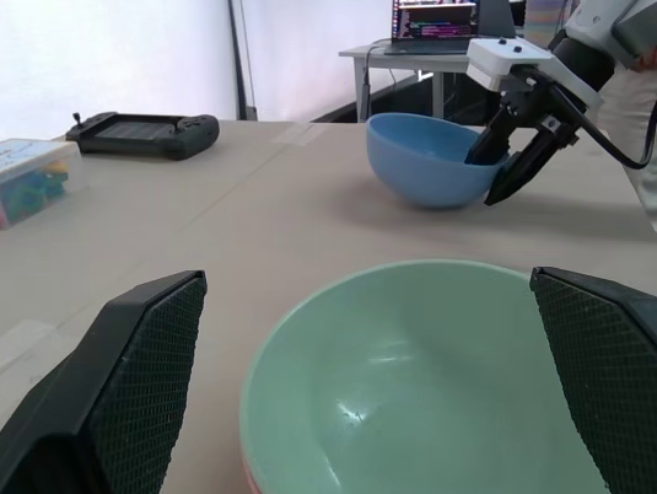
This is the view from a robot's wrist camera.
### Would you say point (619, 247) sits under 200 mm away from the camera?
Nope.

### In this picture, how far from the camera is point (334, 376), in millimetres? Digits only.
246

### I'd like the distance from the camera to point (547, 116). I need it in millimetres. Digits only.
370

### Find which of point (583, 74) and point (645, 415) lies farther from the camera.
point (583, 74)

